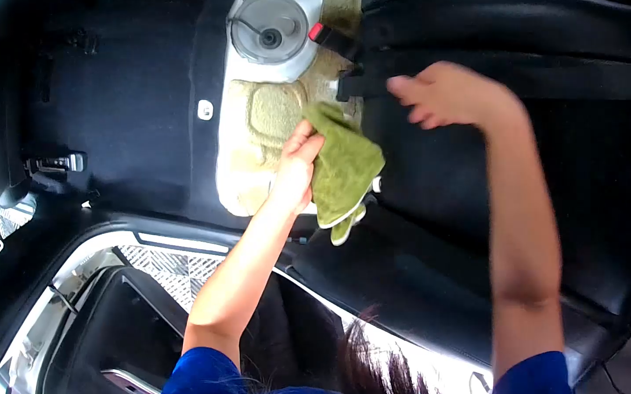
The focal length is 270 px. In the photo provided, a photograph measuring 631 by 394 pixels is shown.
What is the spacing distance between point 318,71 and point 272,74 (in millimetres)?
143

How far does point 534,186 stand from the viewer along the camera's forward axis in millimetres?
186

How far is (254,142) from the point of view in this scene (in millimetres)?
634

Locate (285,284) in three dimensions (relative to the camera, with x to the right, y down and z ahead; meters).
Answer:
(-0.088, 0.262, 0.773)

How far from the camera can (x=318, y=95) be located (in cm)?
70.0

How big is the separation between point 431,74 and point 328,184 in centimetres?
19.0

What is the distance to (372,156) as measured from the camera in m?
0.35

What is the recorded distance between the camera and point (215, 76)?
54.2 centimetres

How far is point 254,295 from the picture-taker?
0.35 meters

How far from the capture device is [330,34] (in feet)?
1.95

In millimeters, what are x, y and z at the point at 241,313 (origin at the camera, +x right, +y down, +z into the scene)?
(-102, 165, 343)

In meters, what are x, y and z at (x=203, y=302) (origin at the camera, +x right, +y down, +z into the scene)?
(-0.149, 0.147, 0.325)

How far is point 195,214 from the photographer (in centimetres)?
75.5

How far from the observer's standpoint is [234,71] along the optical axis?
0.55 metres

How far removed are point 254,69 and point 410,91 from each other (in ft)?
1.40
